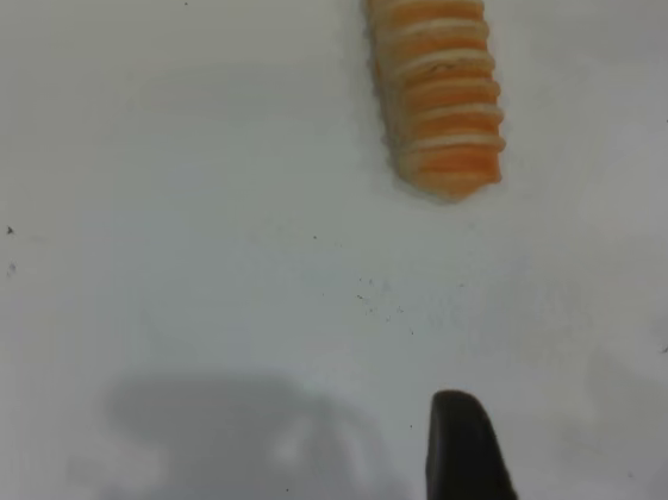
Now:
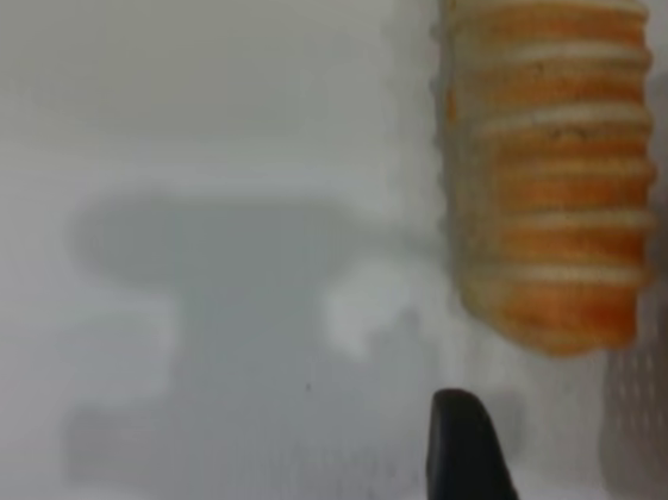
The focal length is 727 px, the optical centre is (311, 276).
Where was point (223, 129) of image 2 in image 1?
[248, 98]
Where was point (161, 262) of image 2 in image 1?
[221, 174]
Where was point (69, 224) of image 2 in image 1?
[167, 157]
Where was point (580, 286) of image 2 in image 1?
[457, 146]
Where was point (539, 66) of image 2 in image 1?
[418, 33]
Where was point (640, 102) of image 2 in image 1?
[481, 49]
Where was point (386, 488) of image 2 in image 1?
[369, 293]
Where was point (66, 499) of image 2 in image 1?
[180, 310]
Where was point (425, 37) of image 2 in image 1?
[360, 36]
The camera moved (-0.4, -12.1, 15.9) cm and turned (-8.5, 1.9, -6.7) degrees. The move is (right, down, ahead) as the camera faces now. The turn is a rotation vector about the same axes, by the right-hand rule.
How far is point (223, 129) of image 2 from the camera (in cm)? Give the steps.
In image 1: (248, 98)
Lens distortion: small
Corrected for the turn = (248, 98) rotated by (8.5, -1.9, 6.7) degrees = (249, -30)
Parallax in y = -30 − 129 = -159 px
Pixels from centre = -30 − 276 = -306 px
Depth = (focal length × move down − pixels from centre × move ahead) ÷ parallax = (727 × (-12.1) − (-306) × 15.9) ÷ (-159) = (-8796.7 − (-4865.4)) ÷ (-159) = -3931.3 ÷ (-159) = 24.7 cm
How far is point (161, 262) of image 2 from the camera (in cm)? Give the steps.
In image 1: (221, 174)
Lens distortion: small
Corrected for the turn = (221, 174) rotated by (8.5, -1.9, 6.7) degrees = (212, 49)
Parallax in y = 49 − 262 = -213 px
Pixels from centre = 49 − 276 = -227 px
Depth = (focal length × move down − pixels from centre × move ahead) ÷ parallax = (727 × (-12.1) − (-227) × 15.9) ÷ (-213) = (-8796.7 − (-3609.3)) ÷ (-213) = -5187.4 ÷ (-213) = 24.4 cm
